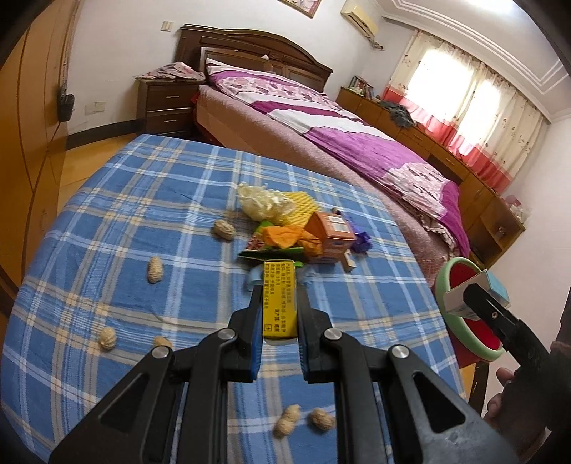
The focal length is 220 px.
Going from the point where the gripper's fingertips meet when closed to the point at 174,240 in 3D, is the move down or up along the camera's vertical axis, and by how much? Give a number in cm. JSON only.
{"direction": "up", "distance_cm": 3.0}

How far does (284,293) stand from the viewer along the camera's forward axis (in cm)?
10.3

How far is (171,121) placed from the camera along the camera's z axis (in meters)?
1.32

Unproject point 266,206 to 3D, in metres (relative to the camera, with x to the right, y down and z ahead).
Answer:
(-0.020, -0.035, 0.256)

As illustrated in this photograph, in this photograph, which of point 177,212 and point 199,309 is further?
point 177,212

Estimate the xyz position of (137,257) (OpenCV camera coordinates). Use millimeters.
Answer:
(-148, 22, 188)

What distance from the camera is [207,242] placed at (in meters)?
0.23

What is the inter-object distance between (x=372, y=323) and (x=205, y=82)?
1845mm

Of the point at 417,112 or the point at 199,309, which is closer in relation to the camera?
the point at 199,309

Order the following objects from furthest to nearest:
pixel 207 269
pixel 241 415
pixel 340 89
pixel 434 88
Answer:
1. pixel 340 89
2. pixel 434 88
3. pixel 207 269
4. pixel 241 415

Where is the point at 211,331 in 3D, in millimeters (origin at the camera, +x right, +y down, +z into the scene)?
(-61, 82, 169)

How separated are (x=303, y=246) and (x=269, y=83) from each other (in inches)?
76.54

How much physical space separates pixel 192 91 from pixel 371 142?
1348 millimetres

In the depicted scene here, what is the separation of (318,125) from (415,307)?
1062mm

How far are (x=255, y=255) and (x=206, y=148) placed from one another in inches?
10.97

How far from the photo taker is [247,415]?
0.13 meters

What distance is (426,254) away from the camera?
683 millimetres

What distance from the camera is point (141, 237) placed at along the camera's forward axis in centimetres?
20.5

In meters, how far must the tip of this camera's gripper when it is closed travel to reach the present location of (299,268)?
0.10

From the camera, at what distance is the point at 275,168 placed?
0.41 m

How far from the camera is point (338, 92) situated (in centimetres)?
291.6

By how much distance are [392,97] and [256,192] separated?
3601 millimetres

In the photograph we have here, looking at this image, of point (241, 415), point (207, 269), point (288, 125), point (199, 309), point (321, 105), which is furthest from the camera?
point (321, 105)

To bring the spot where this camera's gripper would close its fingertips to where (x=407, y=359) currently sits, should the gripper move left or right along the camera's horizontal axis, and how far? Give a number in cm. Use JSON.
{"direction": "right", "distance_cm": 4.1}

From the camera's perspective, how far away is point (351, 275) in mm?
276

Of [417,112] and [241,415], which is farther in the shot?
[417,112]

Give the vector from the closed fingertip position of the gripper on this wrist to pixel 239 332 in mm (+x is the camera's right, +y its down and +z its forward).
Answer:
(-16, 2, -53)
